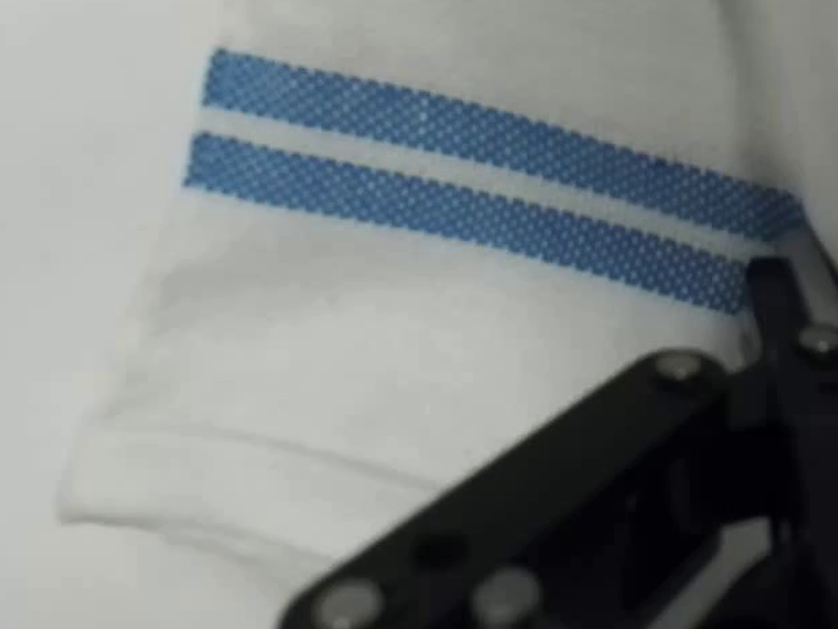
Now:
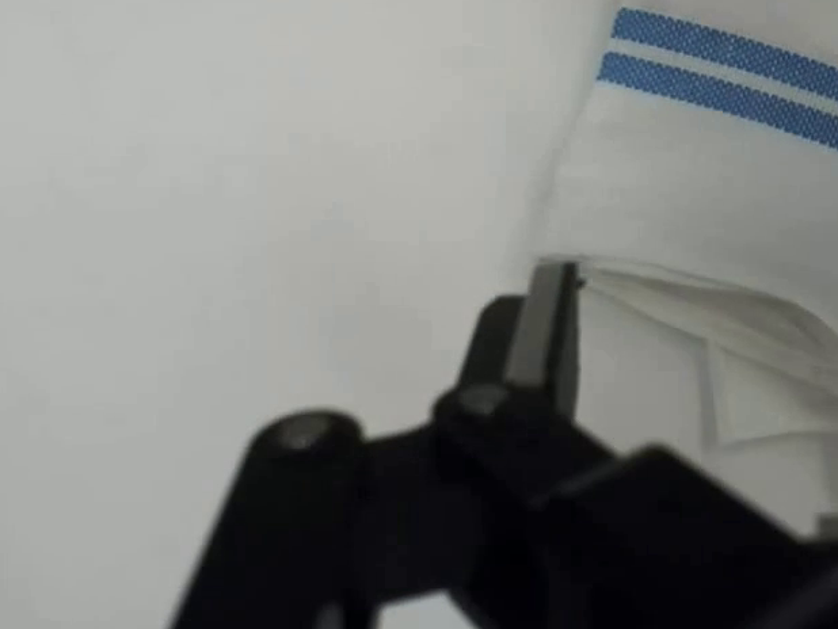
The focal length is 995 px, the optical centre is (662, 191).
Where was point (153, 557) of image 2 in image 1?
out of view
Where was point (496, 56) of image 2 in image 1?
out of view
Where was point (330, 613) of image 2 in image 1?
on the gripper
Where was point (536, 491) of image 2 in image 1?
on the gripper
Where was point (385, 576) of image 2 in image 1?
on the gripper
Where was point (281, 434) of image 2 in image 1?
on the gripper
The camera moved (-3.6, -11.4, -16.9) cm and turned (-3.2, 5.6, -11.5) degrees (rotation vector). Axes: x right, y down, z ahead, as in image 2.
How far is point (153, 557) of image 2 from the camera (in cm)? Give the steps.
In image 1: out of view, so can't triangulate
Depth by eye: about 39.3 cm
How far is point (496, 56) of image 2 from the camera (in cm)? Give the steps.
In image 1: out of view, so can't triangulate
Depth by eye: about 34.9 cm
